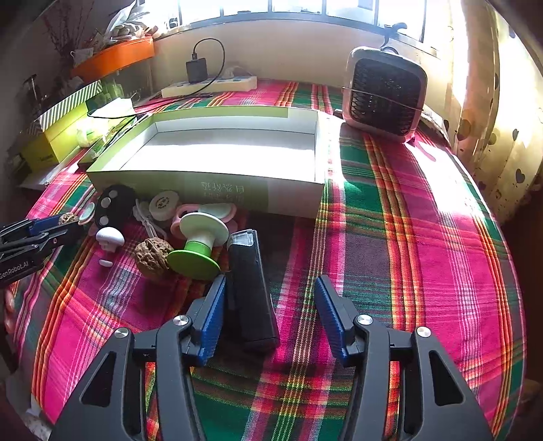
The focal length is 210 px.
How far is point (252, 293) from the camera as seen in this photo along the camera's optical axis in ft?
0.333

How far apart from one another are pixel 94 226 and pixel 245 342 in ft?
0.613

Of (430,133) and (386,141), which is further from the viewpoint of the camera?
(430,133)

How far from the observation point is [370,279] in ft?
0.426

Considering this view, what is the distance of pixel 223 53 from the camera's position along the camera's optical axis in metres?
0.429

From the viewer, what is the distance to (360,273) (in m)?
0.133

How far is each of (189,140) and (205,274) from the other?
20.1 cm

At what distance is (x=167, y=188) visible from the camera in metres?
0.158

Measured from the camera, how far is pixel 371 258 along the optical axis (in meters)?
0.140

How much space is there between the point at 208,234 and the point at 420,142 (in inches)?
14.62

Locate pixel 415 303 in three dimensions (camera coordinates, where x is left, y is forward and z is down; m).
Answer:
(-0.103, 0.115, 0.054)

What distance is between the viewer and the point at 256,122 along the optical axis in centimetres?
24.8

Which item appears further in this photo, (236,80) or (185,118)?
(236,80)

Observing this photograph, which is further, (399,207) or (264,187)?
(399,207)

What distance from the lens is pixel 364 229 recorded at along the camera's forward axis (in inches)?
6.17

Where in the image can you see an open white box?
(203, 189)

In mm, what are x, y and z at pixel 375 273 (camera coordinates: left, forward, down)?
(-75, 132, 33)

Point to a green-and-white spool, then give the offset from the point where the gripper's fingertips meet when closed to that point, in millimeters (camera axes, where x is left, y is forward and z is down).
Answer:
(200, 244), offset (42, -10, -26)

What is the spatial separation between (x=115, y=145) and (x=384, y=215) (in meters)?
0.311
